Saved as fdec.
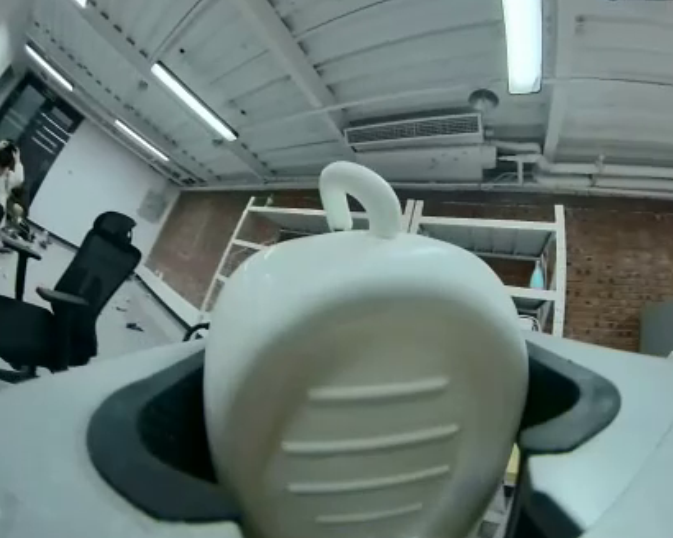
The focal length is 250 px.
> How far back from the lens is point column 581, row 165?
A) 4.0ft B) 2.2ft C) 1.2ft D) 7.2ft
A
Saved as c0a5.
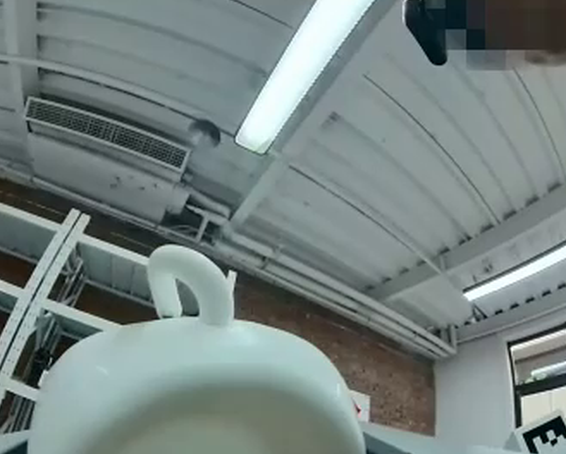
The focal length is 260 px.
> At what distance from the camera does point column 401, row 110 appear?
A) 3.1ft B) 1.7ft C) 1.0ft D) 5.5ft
D
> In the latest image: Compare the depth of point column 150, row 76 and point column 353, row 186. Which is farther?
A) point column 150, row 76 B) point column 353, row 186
B
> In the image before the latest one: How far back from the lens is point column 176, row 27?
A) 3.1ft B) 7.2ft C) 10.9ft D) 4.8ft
D
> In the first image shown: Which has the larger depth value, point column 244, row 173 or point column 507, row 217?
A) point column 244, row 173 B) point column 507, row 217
A
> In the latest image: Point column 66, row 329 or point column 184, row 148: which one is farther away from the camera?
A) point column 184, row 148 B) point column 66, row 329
A
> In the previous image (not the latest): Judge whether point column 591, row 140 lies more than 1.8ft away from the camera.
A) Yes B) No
A
